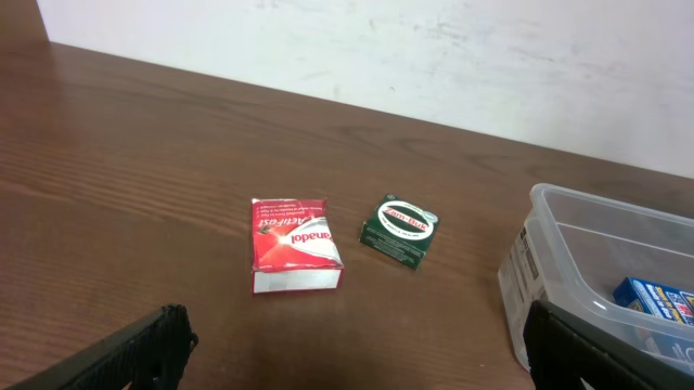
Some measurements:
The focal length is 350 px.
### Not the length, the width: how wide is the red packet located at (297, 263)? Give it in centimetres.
about 6.3 centimetres

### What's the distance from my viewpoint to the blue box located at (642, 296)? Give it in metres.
about 0.304 metres

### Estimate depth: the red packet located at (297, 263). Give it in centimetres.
about 26.7 centimetres

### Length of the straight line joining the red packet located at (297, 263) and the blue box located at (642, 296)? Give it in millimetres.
about 299 millimetres

